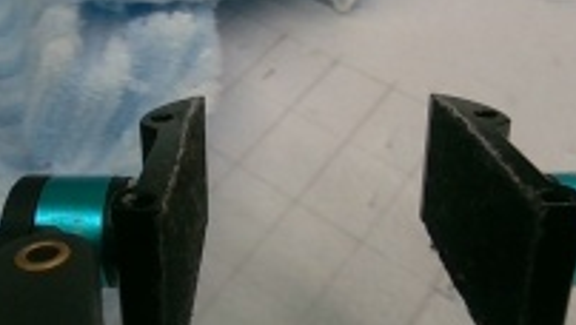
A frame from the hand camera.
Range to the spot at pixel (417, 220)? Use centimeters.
About 15.7 centimeters.

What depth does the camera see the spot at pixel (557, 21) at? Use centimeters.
About 19.8 centimeters.

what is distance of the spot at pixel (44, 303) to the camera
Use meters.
About 0.060 meters.

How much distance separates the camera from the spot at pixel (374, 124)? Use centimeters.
About 17.5 centimeters.

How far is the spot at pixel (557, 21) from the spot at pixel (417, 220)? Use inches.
About 3.5 inches.

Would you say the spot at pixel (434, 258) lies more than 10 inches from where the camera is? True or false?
False.

